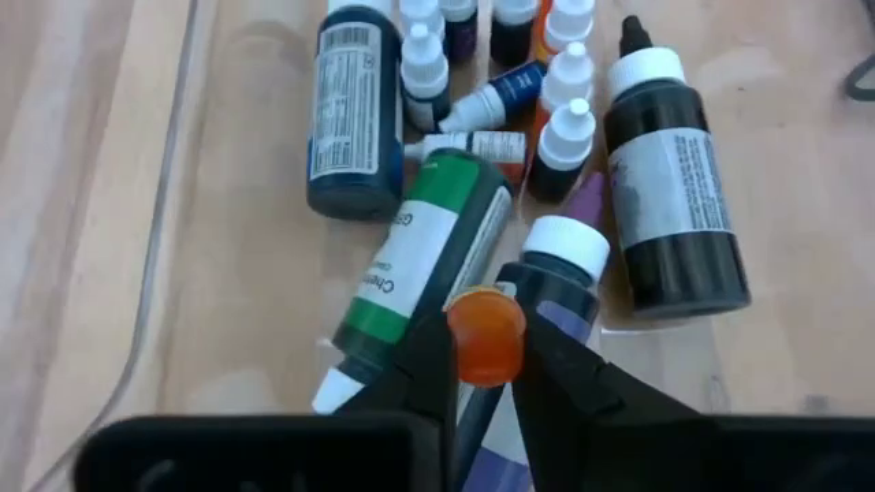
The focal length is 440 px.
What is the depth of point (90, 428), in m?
0.154
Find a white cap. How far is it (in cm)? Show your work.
Position in the image: (563, 238)
Edges: (532, 228), (606, 259)
Apparent size = sqrt((606 - 532)^2 + (259 - 228)^2) = 80 px
Actual size: about 2.4 cm
Depth = focal length * actual size / apparent size = 440 * 2.4 / 80 = 13.2 cm
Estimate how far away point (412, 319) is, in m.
0.126
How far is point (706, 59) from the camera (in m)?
0.183
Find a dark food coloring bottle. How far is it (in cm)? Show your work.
Position in the image: (353, 148)
Edges: (313, 110), (401, 110)
Apparent size = 401 - 313 = 88 px
Actual size: about 3.1 cm
Depth = focal length * actual size / apparent size = 440 * 3.1 / 88 = 15.5 cm
